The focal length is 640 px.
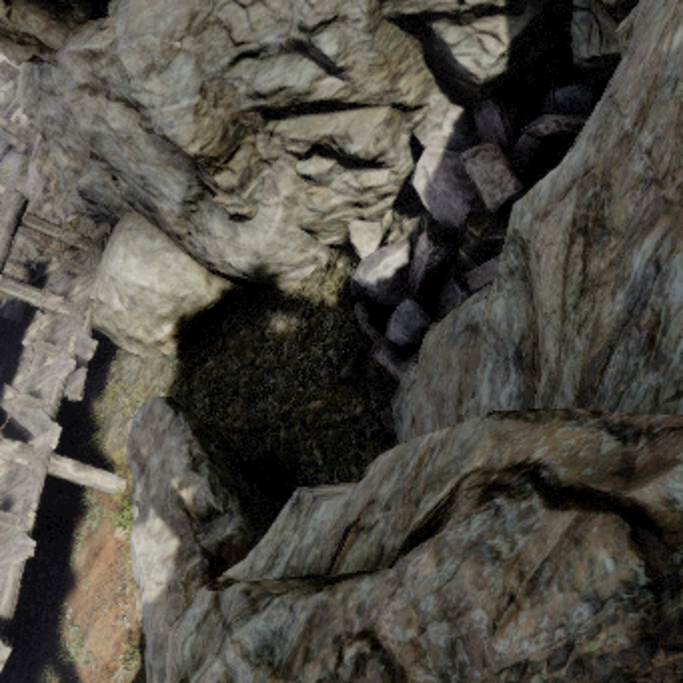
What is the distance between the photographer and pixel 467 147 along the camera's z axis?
393 inches

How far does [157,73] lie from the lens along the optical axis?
11122mm

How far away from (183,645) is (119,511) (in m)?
11.1

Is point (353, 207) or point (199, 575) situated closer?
point (199, 575)

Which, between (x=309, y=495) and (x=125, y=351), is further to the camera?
(x=125, y=351)

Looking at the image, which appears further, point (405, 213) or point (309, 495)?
point (405, 213)

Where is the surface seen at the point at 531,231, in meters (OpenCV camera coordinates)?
(1.34, -0.79, 4.45)

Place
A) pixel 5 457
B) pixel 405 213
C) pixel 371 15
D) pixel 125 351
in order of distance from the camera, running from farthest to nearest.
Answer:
pixel 125 351 → pixel 5 457 → pixel 405 213 → pixel 371 15

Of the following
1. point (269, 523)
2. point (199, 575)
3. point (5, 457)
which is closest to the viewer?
point (199, 575)

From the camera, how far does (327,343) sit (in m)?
12.0

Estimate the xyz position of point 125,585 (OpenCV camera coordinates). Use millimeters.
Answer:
(-4326, 4845, 13338)

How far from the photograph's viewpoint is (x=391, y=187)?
11.1m

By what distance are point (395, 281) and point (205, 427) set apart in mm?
3650

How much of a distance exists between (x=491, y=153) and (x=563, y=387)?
6140 millimetres

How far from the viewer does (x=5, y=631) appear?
37.9 feet

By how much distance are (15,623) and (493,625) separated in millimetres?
14780

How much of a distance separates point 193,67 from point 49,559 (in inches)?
446

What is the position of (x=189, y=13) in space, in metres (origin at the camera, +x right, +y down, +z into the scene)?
(-2.66, -5.77, 10.83)

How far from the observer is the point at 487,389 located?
5.15 meters

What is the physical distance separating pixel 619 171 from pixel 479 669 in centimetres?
288

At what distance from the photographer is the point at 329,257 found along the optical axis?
510 inches

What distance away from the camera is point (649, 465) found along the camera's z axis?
2.02 m

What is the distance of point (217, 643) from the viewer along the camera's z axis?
302 centimetres
